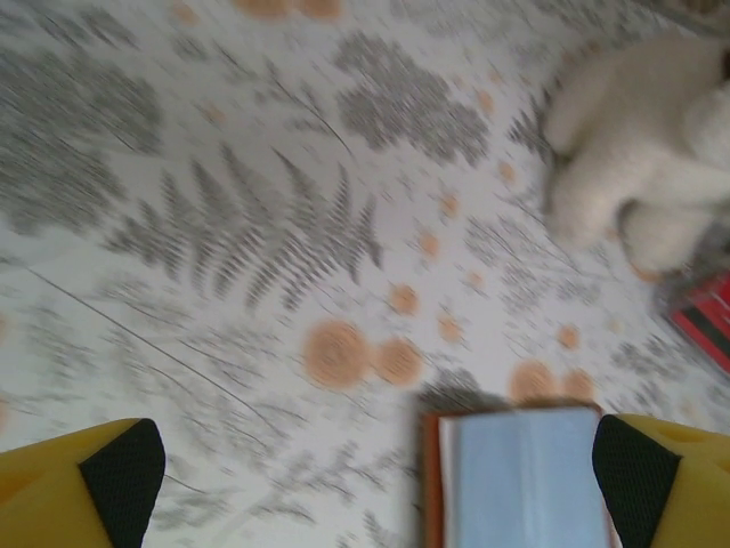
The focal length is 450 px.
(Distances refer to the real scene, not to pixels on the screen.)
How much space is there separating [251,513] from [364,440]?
0.072 m

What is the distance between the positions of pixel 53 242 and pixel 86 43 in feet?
0.376

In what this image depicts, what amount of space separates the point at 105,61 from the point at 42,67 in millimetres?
30

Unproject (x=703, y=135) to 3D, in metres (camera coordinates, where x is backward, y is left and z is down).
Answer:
(-0.237, -0.180, -0.075)

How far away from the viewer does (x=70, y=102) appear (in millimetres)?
236

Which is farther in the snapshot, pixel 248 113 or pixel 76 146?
pixel 248 113

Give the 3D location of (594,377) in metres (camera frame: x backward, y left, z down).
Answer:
(-0.335, -0.171, 0.078)

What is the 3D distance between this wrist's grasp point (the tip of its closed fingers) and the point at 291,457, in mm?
171

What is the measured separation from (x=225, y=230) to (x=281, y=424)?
4.47 inches

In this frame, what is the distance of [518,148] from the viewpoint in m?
0.348

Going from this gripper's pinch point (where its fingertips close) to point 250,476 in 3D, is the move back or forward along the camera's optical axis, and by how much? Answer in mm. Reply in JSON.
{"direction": "forward", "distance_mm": 141}

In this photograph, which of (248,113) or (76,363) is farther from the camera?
(248,113)

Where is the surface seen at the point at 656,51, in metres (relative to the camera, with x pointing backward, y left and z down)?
(-0.295, -0.193, -0.149)

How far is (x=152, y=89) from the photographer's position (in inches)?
9.97

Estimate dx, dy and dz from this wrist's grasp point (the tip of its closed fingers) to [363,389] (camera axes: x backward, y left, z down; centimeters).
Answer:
(-17.3, 0.5, 3.5)

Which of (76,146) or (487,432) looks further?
(487,432)

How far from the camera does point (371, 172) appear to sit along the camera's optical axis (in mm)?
296

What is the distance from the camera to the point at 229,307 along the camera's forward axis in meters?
0.247

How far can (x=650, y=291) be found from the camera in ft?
1.230

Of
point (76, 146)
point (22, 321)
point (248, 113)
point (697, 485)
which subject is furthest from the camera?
point (248, 113)

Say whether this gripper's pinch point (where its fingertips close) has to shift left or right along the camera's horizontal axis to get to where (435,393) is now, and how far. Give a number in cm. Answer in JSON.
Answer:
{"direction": "right", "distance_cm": 4.0}

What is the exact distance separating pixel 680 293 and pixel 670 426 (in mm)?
344

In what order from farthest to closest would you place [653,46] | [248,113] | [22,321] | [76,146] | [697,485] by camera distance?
[653,46] → [248,113] → [76,146] → [22,321] → [697,485]

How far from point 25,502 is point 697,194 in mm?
349

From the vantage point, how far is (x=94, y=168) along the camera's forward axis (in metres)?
0.234

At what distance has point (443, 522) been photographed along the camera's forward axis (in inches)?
9.95

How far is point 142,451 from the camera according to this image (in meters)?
0.087
